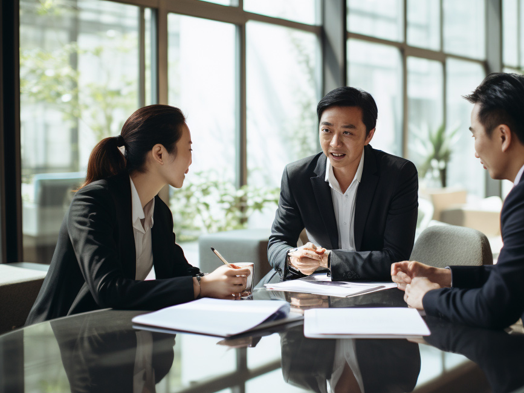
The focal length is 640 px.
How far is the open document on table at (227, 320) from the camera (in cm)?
147.2
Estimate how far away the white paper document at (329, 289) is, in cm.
190.1
